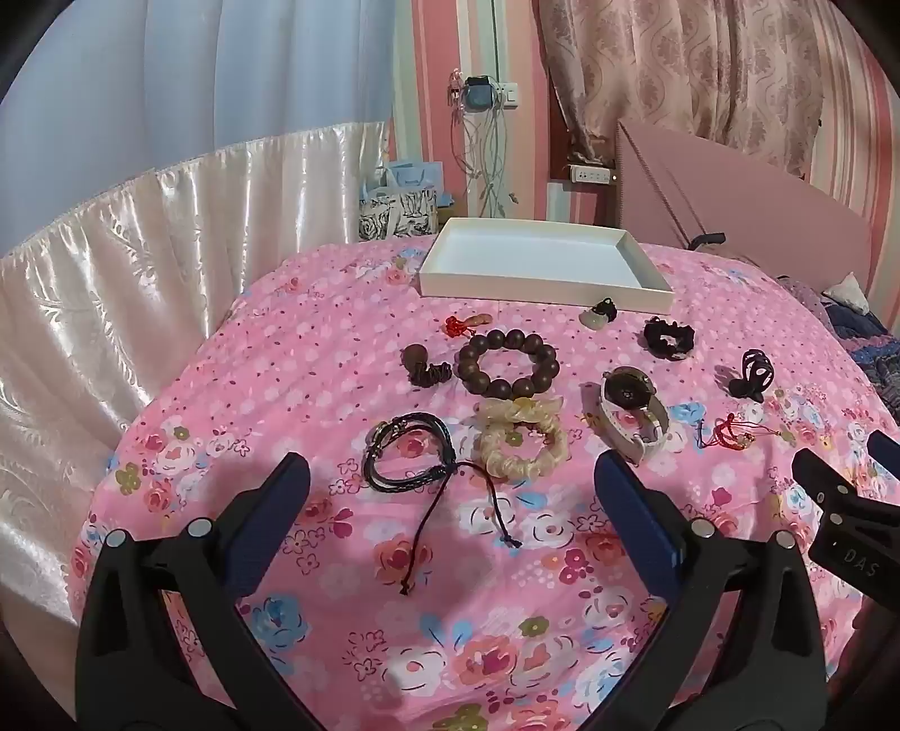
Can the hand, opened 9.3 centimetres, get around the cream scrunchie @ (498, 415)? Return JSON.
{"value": true}

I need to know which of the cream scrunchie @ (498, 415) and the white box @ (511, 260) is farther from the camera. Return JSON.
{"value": "white box"}

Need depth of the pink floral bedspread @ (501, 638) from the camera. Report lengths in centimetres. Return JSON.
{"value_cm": 14.1}

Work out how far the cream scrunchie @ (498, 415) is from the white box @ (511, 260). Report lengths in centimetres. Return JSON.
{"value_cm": 33.8}

